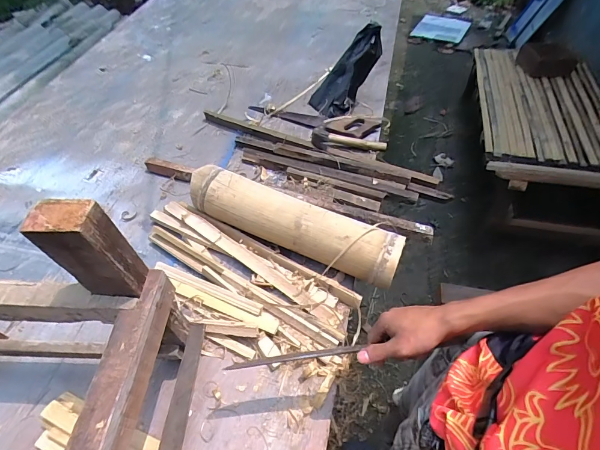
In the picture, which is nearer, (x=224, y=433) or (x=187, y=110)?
(x=224, y=433)

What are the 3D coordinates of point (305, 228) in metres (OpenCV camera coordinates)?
(0.012, 0.008, 0.716)

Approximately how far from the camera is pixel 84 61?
4.217 feet

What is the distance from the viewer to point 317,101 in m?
1.096

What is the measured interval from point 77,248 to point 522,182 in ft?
4.533

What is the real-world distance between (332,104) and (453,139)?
4.644ft

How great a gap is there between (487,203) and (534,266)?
1.214 ft

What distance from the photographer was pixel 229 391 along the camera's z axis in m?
0.631

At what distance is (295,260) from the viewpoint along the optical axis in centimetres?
77.4

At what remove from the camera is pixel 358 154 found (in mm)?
974

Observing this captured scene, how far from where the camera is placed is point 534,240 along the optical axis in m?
1.517

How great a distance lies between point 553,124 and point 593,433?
209.4 cm

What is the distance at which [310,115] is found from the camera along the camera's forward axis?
3.565 ft

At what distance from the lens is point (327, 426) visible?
59.8 centimetres

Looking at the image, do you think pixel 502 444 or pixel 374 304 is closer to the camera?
pixel 502 444

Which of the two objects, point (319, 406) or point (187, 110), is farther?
point (187, 110)

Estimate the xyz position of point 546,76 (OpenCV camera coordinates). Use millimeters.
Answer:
(1619, -976, 2298)

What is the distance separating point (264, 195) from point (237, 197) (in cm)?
6.1

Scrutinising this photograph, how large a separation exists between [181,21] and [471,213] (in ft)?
5.189

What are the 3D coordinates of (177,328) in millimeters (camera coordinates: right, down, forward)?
(-195, 165, 559)

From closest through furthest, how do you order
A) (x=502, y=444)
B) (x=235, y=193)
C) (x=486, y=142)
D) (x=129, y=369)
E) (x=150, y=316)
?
(x=502, y=444), (x=129, y=369), (x=150, y=316), (x=235, y=193), (x=486, y=142)

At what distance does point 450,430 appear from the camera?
38.0 centimetres

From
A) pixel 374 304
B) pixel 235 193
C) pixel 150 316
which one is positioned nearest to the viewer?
pixel 150 316
